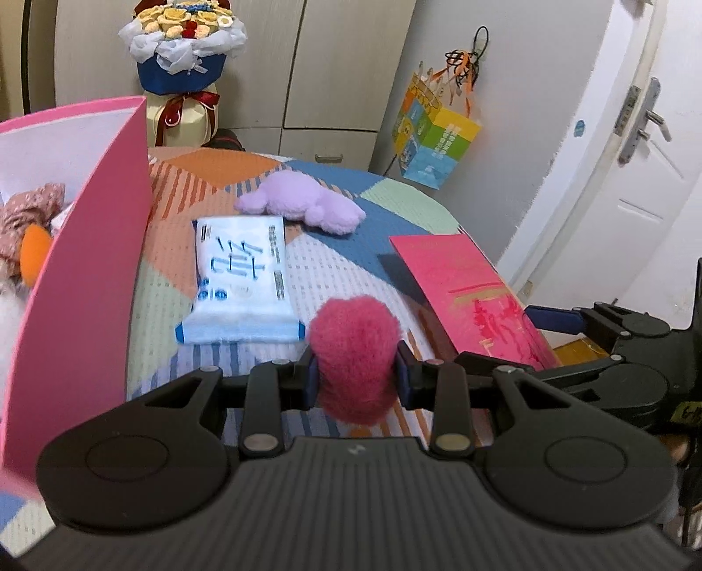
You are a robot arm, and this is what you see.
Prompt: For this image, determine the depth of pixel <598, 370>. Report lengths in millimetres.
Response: 129 mm

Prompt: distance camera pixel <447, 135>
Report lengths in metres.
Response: 0.646 m

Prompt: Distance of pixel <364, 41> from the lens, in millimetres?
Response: 810 mm

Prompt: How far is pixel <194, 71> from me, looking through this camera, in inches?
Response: 19.6 in

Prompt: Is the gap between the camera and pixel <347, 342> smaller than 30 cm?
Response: yes

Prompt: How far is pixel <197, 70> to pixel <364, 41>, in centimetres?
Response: 54.3 cm

